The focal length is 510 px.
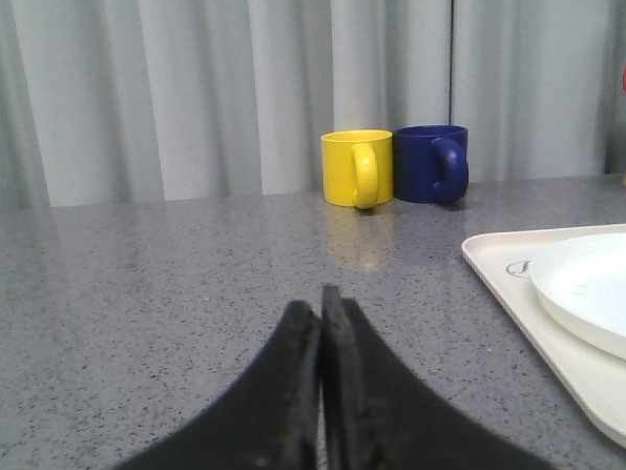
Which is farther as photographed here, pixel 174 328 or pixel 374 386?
pixel 174 328

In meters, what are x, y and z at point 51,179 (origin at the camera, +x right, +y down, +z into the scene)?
(-0.349, -0.075, 0.696)

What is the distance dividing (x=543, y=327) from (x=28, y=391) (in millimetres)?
310

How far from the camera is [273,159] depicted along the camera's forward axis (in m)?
0.69

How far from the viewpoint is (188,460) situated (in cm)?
6.1

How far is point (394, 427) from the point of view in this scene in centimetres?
6.9

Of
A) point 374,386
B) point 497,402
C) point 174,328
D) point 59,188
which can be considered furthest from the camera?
point 59,188

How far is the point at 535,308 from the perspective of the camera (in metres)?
0.35

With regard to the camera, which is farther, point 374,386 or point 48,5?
point 48,5

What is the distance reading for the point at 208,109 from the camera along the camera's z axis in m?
0.68

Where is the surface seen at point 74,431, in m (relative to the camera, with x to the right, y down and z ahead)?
(-0.120, 0.099, 0.267)

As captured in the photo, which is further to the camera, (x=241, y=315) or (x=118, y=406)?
(x=241, y=315)

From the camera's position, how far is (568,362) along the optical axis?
28.9 centimetres

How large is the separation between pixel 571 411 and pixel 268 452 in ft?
0.78

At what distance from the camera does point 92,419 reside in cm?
27.5

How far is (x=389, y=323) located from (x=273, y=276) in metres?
0.12

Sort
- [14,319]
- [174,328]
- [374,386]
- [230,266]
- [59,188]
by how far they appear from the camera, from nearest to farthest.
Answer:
1. [374,386]
2. [174,328]
3. [14,319]
4. [230,266]
5. [59,188]

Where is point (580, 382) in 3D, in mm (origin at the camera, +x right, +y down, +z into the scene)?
(140, 77, 272)

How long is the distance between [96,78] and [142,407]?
1.702 feet

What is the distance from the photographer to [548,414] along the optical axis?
0.25 meters

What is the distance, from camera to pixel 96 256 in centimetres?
51.3

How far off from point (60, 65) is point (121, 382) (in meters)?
0.50

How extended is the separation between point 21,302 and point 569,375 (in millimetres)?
397
